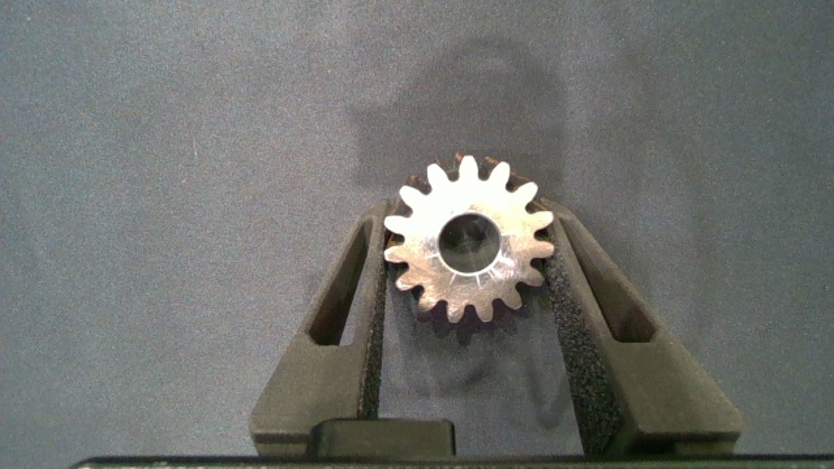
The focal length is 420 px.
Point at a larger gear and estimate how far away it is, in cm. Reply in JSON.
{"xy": [488, 213], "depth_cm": 10.4}
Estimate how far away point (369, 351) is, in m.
0.076
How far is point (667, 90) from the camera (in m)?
0.117
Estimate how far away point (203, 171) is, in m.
0.125
